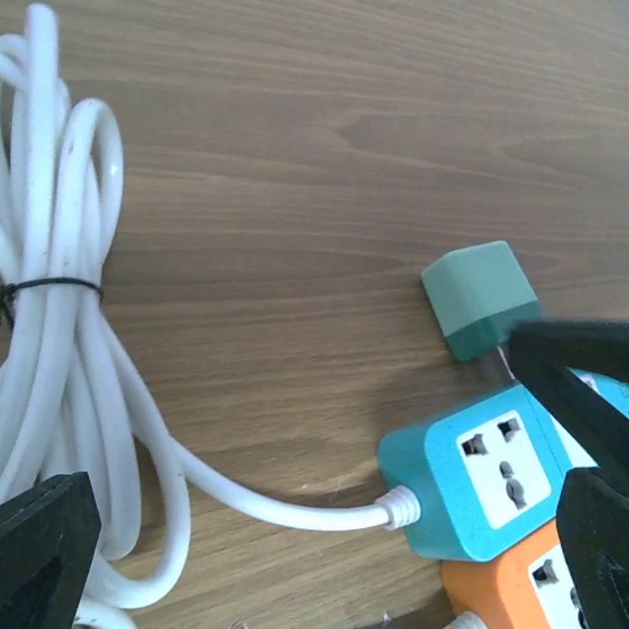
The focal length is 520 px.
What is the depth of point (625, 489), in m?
0.079
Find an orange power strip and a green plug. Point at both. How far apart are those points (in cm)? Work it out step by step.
Orange power strip: pixel (522, 590), depth ≈ 17.2 cm
Green plug: pixel (477, 287), depth ≈ 21.5 cm
Offset across the image ≈ 10.5 cm
Depth offset = 21.5 - 17.2 = 4.3 cm
Total distance = sqrt(offset across the image^2 + depth offset^2) = sqrt(10.5^2 + 4.3^2) = 11.3 cm
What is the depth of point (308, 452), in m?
0.188
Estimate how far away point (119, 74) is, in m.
0.207
